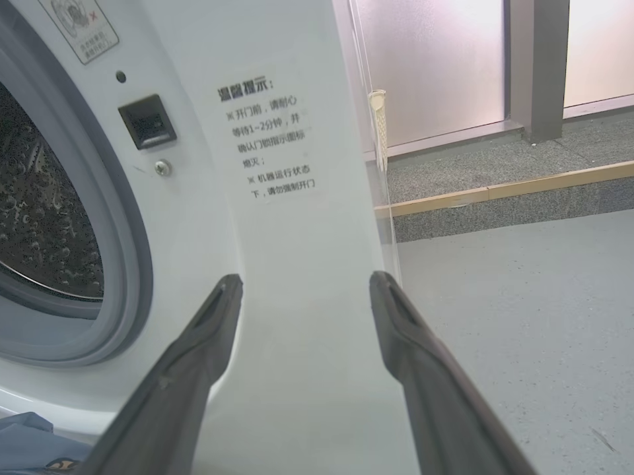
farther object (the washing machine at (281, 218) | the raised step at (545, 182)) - The raised step
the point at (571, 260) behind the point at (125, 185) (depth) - 0.495 m
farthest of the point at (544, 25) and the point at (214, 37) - The point at (544, 25)
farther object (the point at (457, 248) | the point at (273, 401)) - The point at (457, 248)
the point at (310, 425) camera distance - 0.237 m
